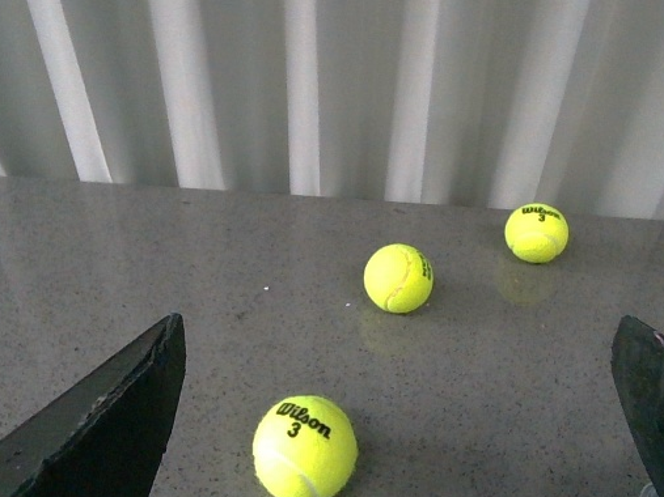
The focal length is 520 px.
[request] A helper must lay a rope straight from the camera to one object. Which requires the longest rope, the yellow ball at pixel x=537, y=226 or the tennis ball at pixel x=304, y=441?
[reply] The yellow ball.
[request] Which side should I shove the yellow ball at pixel x=537, y=226 from, right or left, so it slides out of the frame across the closer side edge?
[reply] Left.
[request] If a loop walks image rows from top to bottom, which of the yellow ball at pixel x=537, y=226 or the tennis ball at pixel x=304, y=441 does it hit last?
[reply] The tennis ball.
[request] Working right-to-left across the frame, which of the yellow ball at pixel x=537, y=226 and the tennis ball at pixel x=304, y=441 gets handled last, the tennis ball at pixel x=304, y=441 or the yellow ball at pixel x=537, y=226?
[reply] The tennis ball.
[request] If you moved straight from the lens to each object at the same pace, which trip, to the tennis ball at pixel x=304, y=441 or the yellow ball at pixel x=537, y=226, would be slower?
[reply] The yellow ball.
